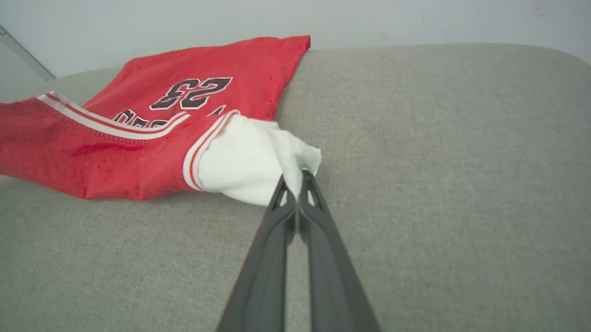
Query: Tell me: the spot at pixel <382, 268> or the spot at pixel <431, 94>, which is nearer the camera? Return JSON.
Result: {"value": "spot at pixel <382, 268>"}
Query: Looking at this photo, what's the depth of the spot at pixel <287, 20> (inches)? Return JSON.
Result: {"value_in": 19.5}
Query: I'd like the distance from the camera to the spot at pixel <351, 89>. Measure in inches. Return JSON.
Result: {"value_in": 10.6}
